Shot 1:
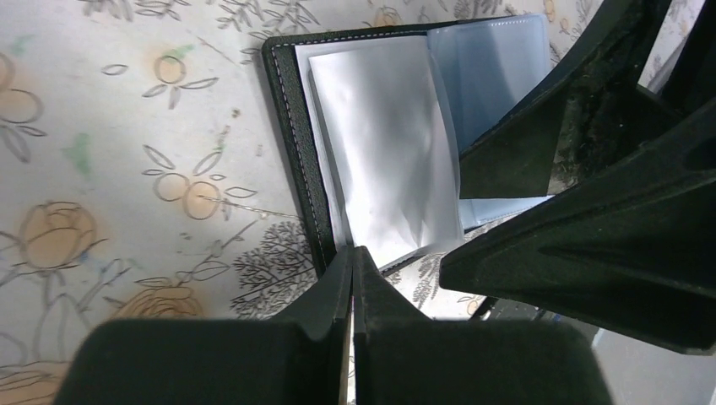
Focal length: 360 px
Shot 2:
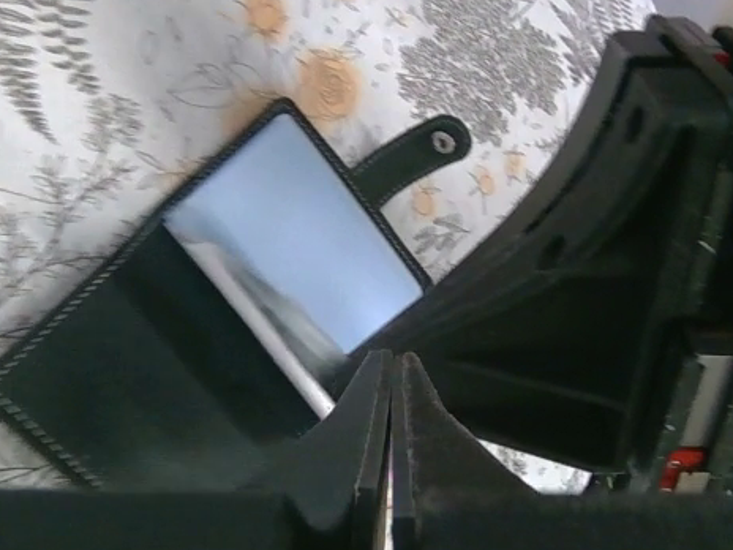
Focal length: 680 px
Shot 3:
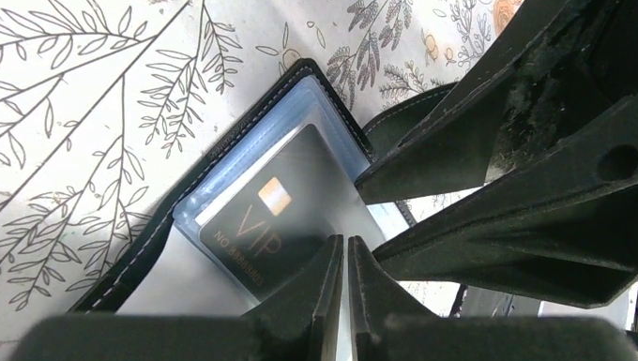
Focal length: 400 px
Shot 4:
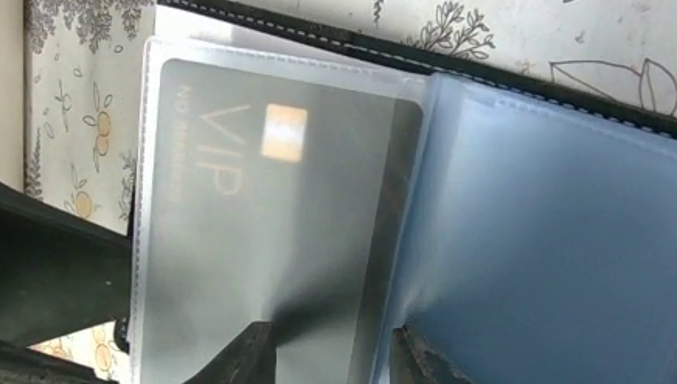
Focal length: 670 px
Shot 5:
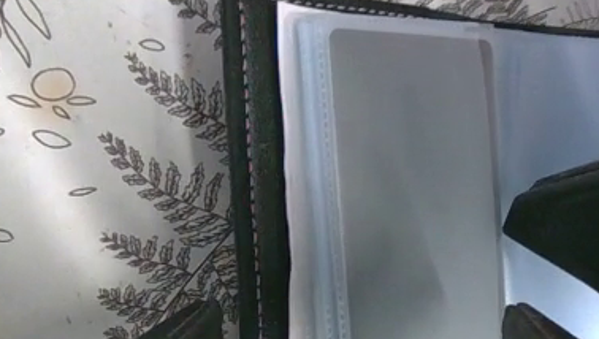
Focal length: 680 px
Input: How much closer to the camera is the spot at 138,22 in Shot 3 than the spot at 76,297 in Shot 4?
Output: 5.8 centimetres
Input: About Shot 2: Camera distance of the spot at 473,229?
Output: Roughly 33.2 centimetres
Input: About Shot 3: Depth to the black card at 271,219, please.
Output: Roughly 14.0 centimetres
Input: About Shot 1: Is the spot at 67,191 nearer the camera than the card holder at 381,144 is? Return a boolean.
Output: True
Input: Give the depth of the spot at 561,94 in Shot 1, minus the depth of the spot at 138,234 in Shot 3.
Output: 2.5 centimetres
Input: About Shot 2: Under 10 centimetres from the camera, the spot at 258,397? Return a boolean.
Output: False
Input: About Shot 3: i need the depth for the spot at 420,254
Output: Roughly 12.4 centimetres
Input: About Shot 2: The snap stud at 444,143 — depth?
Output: Roughly 30.9 centimetres
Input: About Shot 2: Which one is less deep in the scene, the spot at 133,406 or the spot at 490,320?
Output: The spot at 490,320
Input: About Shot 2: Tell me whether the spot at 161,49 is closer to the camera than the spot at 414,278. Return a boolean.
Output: True
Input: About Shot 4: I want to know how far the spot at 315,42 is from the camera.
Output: Roughly 16.7 centimetres
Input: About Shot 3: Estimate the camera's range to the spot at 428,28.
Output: Roughly 21.6 centimetres
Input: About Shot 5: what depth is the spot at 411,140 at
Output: Roughly 16.1 centimetres
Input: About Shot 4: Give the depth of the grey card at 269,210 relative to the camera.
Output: Roughly 14.3 centimetres
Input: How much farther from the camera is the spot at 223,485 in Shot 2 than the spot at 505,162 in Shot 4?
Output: 10.5 centimetres
